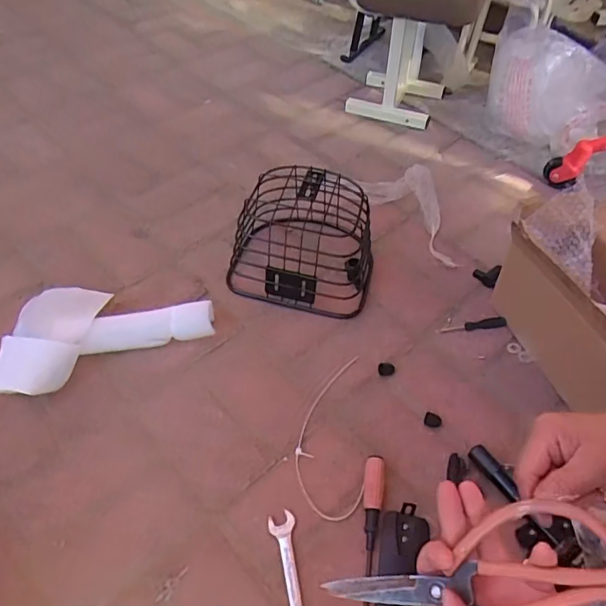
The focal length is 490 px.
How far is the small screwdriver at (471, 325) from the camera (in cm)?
79.0
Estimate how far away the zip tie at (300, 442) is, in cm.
68.9
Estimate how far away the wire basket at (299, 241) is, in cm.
82.8
